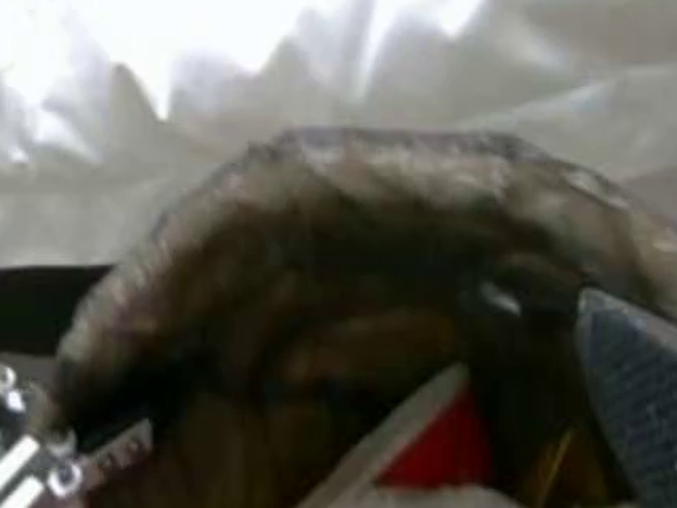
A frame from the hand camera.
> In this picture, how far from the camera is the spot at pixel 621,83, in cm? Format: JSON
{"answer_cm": 21.4}
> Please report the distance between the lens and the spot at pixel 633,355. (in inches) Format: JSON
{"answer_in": 4.5}
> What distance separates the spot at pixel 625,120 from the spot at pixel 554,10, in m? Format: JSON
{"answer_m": 0.030}
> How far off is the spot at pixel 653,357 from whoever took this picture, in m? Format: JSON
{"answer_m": 0.109}
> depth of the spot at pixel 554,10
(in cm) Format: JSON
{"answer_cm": 20.5}
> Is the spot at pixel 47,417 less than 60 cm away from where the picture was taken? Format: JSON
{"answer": true}
